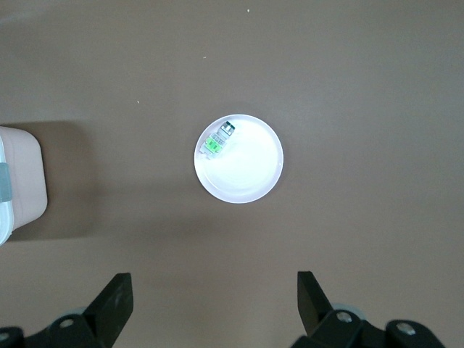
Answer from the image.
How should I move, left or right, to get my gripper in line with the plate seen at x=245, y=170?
Right.
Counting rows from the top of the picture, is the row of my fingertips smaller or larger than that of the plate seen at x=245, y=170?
Larger.
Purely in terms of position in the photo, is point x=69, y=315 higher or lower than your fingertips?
Lower.
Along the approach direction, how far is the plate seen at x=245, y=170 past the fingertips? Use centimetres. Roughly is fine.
44cm.
